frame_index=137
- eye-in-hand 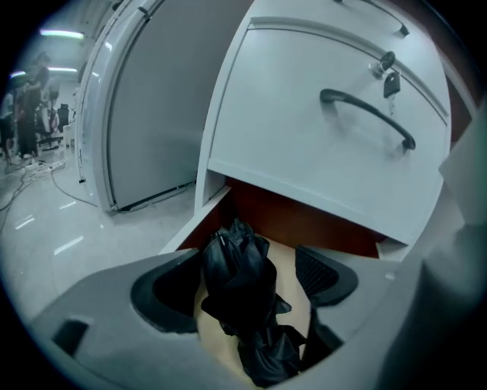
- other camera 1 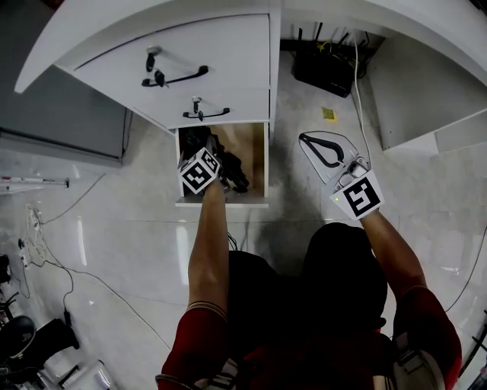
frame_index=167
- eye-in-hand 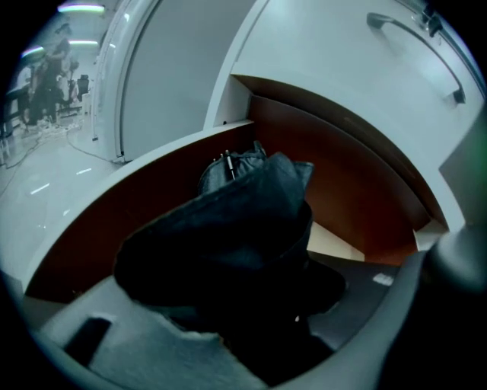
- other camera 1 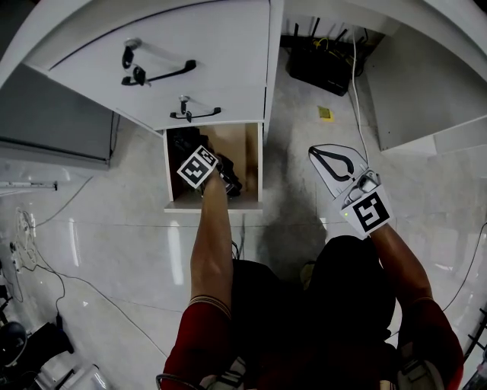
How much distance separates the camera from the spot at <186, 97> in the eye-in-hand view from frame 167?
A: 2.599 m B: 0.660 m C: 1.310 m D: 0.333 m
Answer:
D: 0.333 m
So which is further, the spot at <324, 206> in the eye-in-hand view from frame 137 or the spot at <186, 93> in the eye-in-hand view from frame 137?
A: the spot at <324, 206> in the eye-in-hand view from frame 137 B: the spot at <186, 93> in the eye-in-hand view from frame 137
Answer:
B: the spot at <186, 93> in the eye-in-hand view from frame 137
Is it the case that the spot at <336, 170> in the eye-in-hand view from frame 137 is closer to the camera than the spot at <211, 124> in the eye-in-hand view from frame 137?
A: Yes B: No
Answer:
A: Yes
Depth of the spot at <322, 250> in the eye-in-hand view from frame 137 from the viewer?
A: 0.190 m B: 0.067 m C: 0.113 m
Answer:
B: 0.067 m
